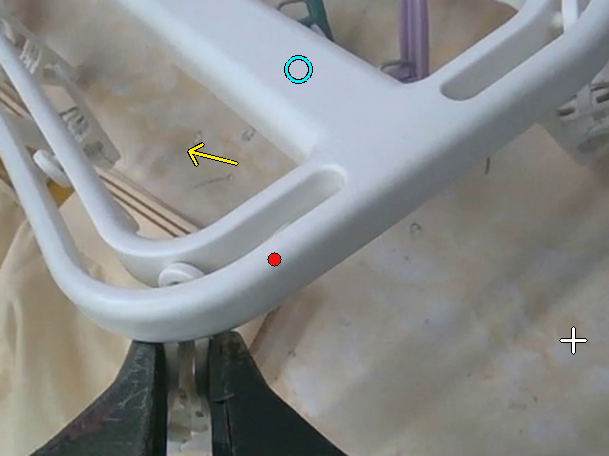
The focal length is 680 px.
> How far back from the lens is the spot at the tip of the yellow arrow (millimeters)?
277
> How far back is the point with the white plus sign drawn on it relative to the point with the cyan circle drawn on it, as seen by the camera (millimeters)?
52
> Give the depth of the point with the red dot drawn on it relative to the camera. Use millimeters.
120
